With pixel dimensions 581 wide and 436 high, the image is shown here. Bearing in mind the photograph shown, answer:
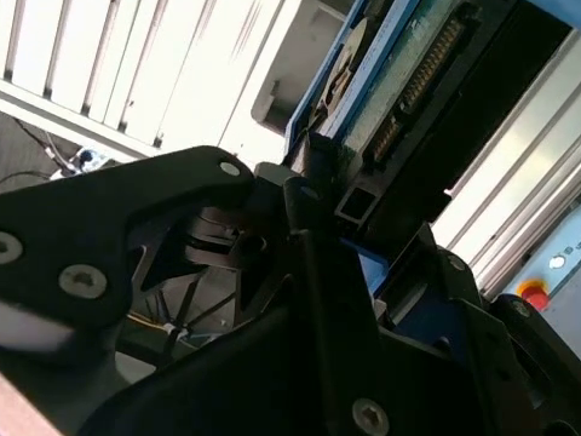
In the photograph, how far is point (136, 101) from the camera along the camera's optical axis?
51.4cm

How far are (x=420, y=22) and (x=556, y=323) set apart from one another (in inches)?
23.05

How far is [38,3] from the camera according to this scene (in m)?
0.47

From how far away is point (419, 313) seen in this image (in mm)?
116

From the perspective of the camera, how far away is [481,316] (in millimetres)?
98

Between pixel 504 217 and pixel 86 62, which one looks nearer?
pixel 86 62

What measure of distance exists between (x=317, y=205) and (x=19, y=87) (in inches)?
20.12

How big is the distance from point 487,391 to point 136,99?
19.71 inches

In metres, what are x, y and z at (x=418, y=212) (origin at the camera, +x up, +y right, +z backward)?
(0.001, 0.032, -0.119)

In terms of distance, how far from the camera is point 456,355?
92 mm

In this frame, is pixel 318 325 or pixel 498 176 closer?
pixel 318 325

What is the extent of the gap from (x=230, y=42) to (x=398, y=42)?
0.37 metres

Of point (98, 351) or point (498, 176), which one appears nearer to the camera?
point (98, 351)

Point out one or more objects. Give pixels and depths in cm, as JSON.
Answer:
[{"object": "disk", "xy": [425, 59], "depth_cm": 10.6}]

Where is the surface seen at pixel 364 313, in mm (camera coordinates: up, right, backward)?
(-17, 13, -83)

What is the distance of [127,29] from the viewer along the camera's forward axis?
1.558 ft

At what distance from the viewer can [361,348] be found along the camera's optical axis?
75 mm

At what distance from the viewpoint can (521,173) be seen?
51.7cm
